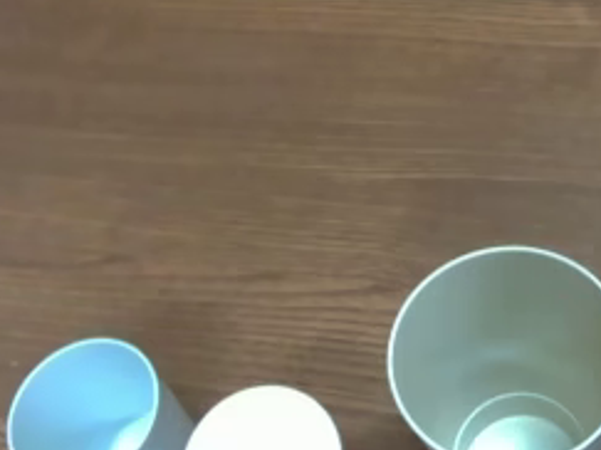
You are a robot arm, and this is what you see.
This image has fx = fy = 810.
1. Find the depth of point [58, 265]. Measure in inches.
Its depth is about 23.0 in.
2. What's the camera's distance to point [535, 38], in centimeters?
The depth is 58.1 cm.
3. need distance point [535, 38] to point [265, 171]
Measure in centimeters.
The distance is about 21.7 cm.
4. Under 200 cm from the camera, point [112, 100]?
yep
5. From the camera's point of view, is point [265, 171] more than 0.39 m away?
yep
